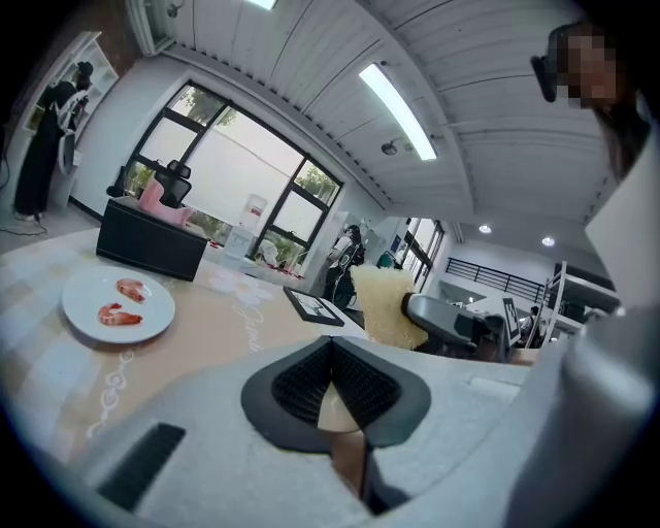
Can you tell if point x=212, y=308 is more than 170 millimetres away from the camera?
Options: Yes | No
Yes
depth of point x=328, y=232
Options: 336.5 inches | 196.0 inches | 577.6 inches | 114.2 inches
114.2 inches
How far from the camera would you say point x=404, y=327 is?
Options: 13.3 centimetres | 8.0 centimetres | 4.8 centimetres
13.3 centimetres
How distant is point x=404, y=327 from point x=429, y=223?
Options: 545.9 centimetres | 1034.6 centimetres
545.9 centimetres
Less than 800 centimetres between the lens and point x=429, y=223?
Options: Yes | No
Yes
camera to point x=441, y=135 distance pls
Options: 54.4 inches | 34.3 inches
54.4 inches
